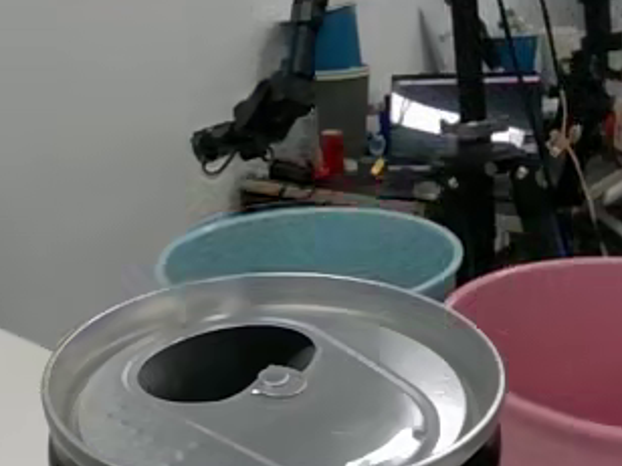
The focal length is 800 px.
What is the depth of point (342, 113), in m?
1.994
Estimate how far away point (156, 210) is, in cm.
185.9
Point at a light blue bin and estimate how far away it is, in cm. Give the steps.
Position in the image: (394, 249)
Opposite edges: (171, 242), (462, 255)
Size in pixels = √((462 - 171)² + (255 - 242)²) = 291 px
Physical size ≈ 16.3 cm
Distance = focal length × physical size / size in pixels = 800 × 16.3 / 291 = 44.8 cm
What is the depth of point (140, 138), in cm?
178.7
